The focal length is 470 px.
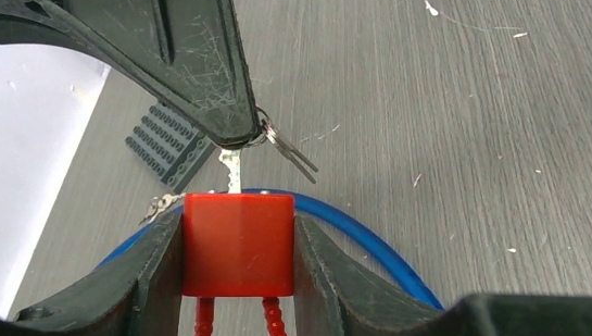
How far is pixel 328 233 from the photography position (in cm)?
33.8

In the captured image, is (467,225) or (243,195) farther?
(467,225)

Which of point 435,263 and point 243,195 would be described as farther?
point 435,263

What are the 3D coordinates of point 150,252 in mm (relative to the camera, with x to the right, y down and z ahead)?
(-34, 20, 105)

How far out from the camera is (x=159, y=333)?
100mm

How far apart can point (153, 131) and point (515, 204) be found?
0.393 metres

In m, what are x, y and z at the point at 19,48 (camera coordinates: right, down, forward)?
(-0.438, -0.190, 0.697)

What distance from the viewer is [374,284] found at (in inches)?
3.61

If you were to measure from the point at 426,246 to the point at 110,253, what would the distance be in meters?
0.319

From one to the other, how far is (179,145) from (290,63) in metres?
0.143

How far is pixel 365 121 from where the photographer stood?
378 mm

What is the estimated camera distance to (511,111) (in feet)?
1.015

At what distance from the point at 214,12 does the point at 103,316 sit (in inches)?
4.44

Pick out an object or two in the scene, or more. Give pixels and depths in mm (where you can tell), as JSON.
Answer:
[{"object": "key ring", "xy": [279, 139]}, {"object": "thin silver key", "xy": [229, 166]}, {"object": "small red padlock", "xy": [237, 244], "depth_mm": 135}]

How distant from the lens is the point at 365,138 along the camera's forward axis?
0.369m

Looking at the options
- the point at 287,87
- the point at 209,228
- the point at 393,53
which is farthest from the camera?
the point at 287,87

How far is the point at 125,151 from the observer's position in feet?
1.967

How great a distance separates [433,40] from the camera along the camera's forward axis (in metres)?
0.383
